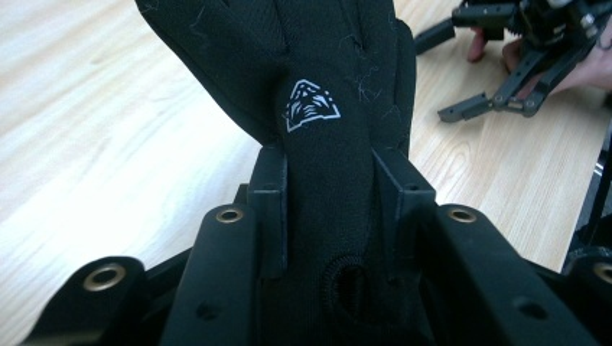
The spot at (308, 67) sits 10.8 centimeters from the camera.
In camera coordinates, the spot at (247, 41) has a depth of 10.5 centimeters.
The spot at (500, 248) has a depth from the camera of 6.5 centimeters.
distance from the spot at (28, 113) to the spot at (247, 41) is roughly 23.7 centimeters
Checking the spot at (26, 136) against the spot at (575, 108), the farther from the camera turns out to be the spot at (575, 108).
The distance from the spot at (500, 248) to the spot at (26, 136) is 30.4 centimeters.
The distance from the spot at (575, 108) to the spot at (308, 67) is 36.8 centimeters.
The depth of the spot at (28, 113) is 24.0 centimeters.
